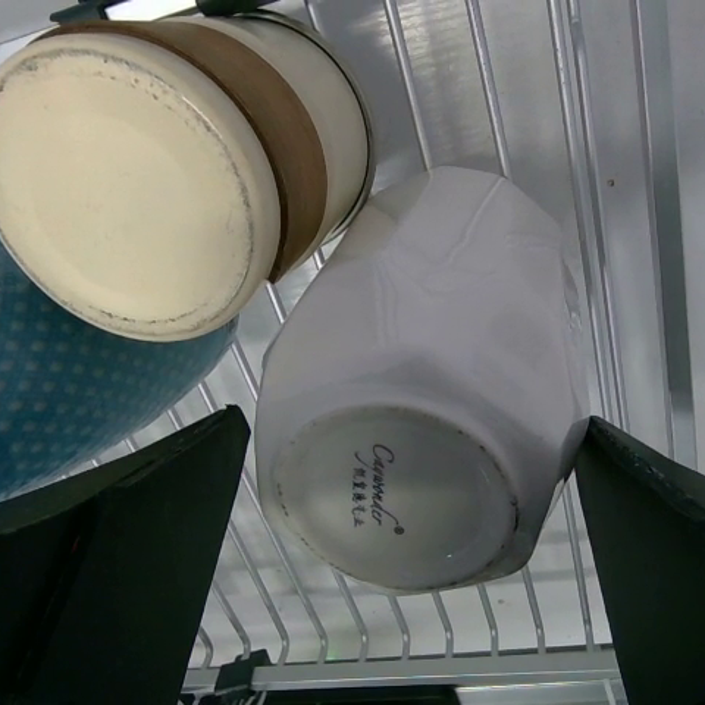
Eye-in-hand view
To bring the tool in line with the light blue mug, nudge it left.
